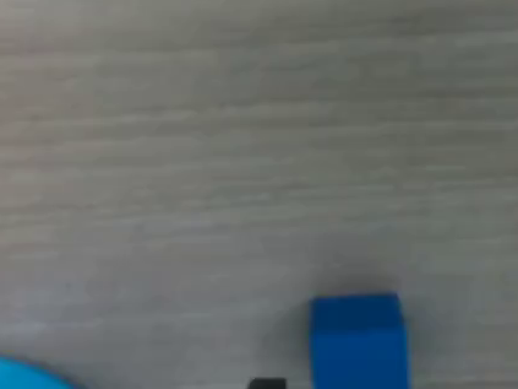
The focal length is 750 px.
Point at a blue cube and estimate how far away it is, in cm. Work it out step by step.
Location: (359, 356)
Edge pixels: (309, 360), (408, 354)
Size in the image = sqrt((408 - 309)^2 + (360 - 354)^2) = 99 px
Real size ≈ 2.6 cm
Depth = focal length * real size / size in the image = 750 * 2.6 / 99 = 19.7 cm
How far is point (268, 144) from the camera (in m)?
0.209
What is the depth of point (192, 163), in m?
0.210
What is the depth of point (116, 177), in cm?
21.1
